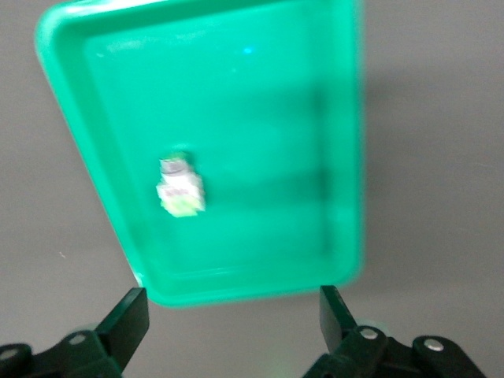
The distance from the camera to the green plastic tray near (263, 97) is 29.6 centimetres.
